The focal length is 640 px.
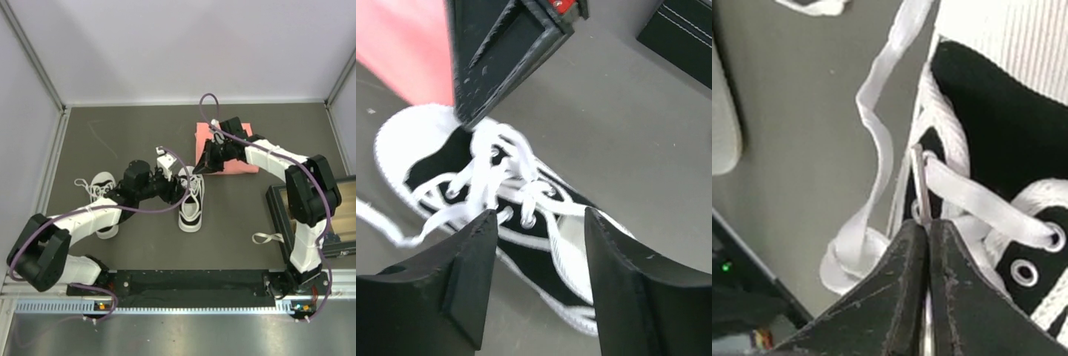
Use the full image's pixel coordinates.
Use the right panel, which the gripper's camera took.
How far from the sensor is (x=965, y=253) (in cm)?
11.9

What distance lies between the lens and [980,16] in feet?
0.549

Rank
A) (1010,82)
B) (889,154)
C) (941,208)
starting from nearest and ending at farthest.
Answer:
(1010,82), (941,208), (889,154)

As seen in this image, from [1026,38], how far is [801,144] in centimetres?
24.4

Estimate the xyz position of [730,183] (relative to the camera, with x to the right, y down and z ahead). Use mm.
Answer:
(-125, 4, 521)

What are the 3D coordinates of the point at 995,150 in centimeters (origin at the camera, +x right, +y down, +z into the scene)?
(3.0, -0.8, 18.0)

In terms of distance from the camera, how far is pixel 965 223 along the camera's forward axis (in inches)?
7.34

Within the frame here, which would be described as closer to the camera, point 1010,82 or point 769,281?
point 1010,82

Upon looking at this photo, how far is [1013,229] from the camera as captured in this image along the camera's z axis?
17.6 cm

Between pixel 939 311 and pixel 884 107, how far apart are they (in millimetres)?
211

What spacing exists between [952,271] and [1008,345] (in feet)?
0.099

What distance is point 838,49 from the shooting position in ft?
1.012

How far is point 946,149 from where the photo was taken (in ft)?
0.615

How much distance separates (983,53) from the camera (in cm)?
17.2

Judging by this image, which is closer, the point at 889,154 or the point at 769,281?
the point at 889,154

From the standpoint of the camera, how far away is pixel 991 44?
0.556 ft

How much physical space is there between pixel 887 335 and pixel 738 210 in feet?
1.527
